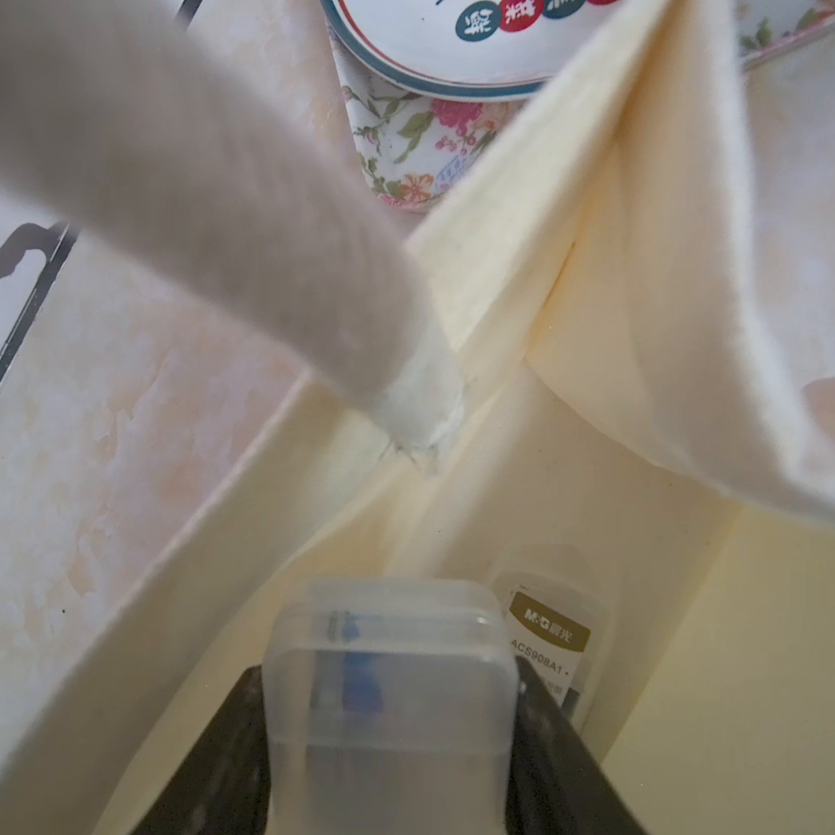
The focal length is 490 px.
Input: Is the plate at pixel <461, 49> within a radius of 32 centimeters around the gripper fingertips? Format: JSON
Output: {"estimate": true}
